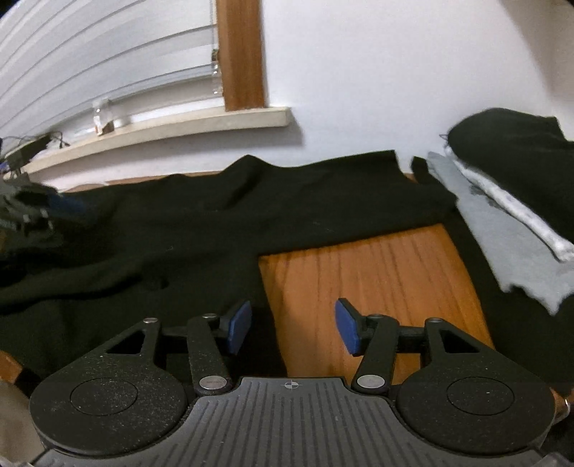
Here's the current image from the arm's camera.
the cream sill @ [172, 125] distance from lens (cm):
40.1
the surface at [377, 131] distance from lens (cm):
41.6
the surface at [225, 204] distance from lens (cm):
35.7
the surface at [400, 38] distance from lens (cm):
31.6
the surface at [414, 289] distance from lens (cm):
22.6
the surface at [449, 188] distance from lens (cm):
33.1
